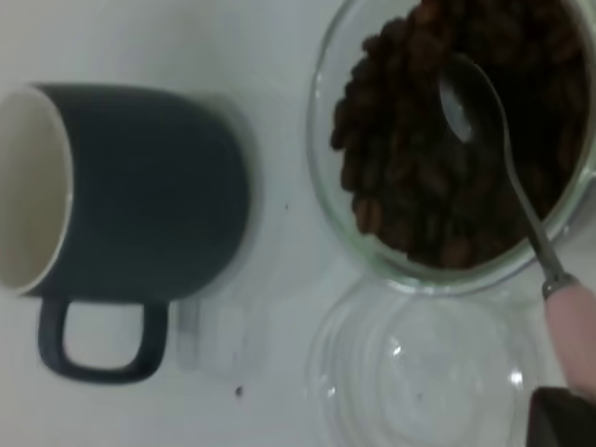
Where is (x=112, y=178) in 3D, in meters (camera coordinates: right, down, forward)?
(-0.069, -0.017, 0.306)

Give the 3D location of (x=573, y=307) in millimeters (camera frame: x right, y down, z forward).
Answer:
(47, 14, 142)

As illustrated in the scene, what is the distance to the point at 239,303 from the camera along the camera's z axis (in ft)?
1.202

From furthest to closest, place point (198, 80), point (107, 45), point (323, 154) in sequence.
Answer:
point (107, 45) > point (198, 80) > point (323, 154)

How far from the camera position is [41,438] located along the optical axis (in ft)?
1.548

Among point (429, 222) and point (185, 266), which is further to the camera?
point (185, 266)

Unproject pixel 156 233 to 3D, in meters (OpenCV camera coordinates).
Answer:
(-0.055, 0.004, 0.323)

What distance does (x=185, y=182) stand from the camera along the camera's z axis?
331 mm

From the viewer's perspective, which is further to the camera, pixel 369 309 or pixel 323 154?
pixel 369 309

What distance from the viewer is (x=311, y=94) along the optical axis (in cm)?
23.4

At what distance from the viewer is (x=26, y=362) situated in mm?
486

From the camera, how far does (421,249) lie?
21.5 centimetres

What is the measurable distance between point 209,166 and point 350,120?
12.4cm

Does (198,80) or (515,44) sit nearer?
(515,44)

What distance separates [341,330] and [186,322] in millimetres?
94

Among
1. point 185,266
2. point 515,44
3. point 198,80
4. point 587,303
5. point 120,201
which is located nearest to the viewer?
point 587,303

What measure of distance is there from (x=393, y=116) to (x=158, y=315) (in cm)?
18.3

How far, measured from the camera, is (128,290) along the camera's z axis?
0.335 metres

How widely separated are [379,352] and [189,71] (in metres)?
0.168

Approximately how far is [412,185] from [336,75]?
3.9cm

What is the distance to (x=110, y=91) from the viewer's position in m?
0.334

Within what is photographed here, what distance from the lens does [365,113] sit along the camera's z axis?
22.7cm

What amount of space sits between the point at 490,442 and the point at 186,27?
0.236m
